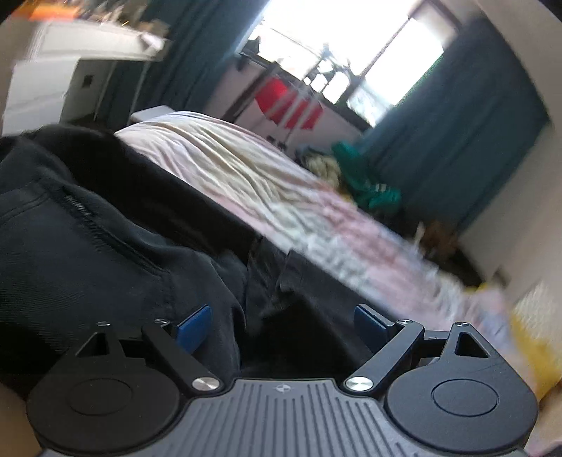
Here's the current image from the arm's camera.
<question>How far would I have to move to get from the point at (x=236, y=61) to the point at (x=201, y=194) in a straight line?
A) 166 centimeters
B) 436 centimeters
C) 269 centimeters
D) 706 centimeters</question>
<answer>A) 166 centimeters</answer>
<question>Let me know the depth of the point at (x=270, y=23).
A) 139 centimeters
B) 203 centimeters
C) 296 centimeters</question>
<answer>A) 139 centimeters</answer>
<question>Estimate, in the real 3D scene, the distance from the point at (x=508, y=201) to the point at (x=449, y=115).
A) 95 centimeters
B) 192 centimeters
C) 387 centimeters</question>
<answer>A) 95 centimeters</answer>
<question>What is the distance between the camera and the point at (x=236, y=61)?
A) 33 centimeters
B) 69 centimeters
C) 142 centimeters</question>
<answer>C) 142 centimeters</answer>
<question>In this picture, how far from the camera is the point at (x=406, y=112)?
A) 730 centimeters
B) 332 centimeters
C) 1603 centimeters
D) 151 centimeters</question>
<answer>D) 151 centimeters</answer>
<question>Judge whether the point at (x=449, y=115) lies more than 70 centimeters away from the camera.
A) No
B) Yes</question>
<answer>B) Yes</answer>
<question>camera distance: the point at (x=349, y=178) less than the point at (x=201, y=194)?
A) Yes
B) No</question>
<answer>B) No</answer>
<question>The point at (x=508, y=201): more than 300 centimeters from the lens or not?
A) Yes
B) No</question>
<answer>B) No</answer>
